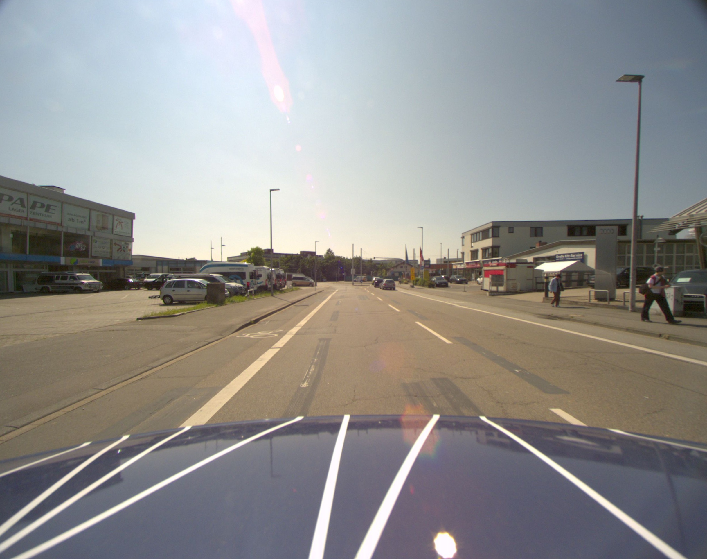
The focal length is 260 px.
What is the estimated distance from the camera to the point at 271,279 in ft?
73.6

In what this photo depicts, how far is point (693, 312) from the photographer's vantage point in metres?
10.0

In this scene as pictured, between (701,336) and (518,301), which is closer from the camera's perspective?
(701,336)

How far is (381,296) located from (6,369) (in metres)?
20.2

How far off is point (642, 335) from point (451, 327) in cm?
501

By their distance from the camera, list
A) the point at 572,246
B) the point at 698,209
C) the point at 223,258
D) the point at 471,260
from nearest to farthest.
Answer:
the point at 698,209 < the point at 572,246 < the point at 223,258 < the point at 471,260

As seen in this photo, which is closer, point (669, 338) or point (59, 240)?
point (669, 338)

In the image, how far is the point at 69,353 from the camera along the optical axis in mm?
5803

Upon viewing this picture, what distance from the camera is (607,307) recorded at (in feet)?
39.2

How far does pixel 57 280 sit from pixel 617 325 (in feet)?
139

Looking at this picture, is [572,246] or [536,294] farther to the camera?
[572,246]

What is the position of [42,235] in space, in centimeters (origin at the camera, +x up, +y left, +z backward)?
(525, 3755, -3116)

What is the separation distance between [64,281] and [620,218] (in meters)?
78.1

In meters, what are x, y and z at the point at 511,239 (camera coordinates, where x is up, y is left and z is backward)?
(6.85, -27.60, -46.91)

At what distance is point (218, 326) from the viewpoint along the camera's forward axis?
9511 millimetres

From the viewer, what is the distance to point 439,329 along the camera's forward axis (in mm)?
8312

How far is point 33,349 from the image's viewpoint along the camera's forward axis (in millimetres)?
6384

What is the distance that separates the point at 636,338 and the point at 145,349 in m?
13.2

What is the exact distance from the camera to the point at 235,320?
10.6 metres

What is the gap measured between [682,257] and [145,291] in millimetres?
54621

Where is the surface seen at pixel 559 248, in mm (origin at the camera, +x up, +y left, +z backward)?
(3612, -24144, -31681)

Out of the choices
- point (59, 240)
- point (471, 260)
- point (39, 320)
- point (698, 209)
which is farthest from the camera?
point (471, 260)

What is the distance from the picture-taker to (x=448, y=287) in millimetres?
37029
